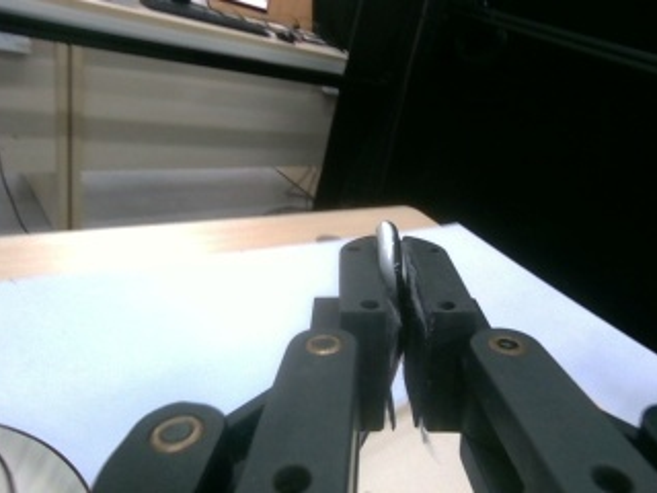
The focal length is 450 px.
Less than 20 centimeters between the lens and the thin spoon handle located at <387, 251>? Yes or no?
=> yes
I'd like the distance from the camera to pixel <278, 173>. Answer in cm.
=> about 210.1 centimeters
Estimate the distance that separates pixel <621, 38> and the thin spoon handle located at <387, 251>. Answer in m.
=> about 1.225 meters
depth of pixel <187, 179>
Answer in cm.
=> about 179.3 centimeters
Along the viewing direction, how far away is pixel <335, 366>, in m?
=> about 0.067 meters
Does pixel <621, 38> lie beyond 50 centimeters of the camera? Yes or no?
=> yes
